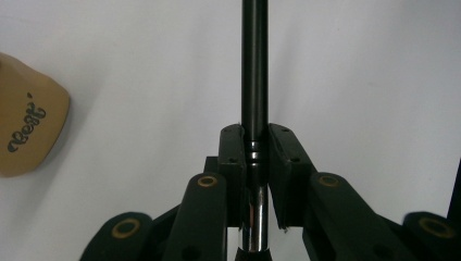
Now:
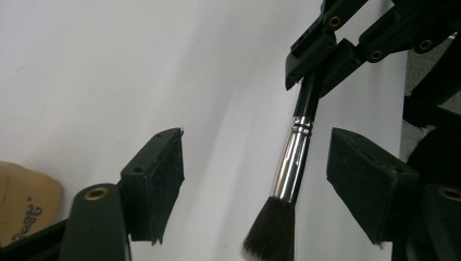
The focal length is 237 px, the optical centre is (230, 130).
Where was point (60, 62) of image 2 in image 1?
out of view
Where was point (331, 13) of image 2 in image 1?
moved
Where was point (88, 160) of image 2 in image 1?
[98, 70]
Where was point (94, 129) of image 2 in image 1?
[104, 37]
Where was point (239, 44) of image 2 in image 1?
out of view
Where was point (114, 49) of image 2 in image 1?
out of view
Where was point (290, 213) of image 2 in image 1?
moved
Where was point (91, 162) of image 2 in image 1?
[101, 73]
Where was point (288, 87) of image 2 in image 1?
moved
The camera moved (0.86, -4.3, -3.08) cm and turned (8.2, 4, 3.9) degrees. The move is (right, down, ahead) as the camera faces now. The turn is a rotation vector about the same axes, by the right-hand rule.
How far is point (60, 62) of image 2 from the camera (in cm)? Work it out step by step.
Same point in image 1: out of view, so can't triangulate
Estimated depth ≈ 26.4 cm
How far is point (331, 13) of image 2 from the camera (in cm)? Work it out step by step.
Same point in image 1: it moved, so can't triangulate
Estimated depth ≈ 12.1 cm
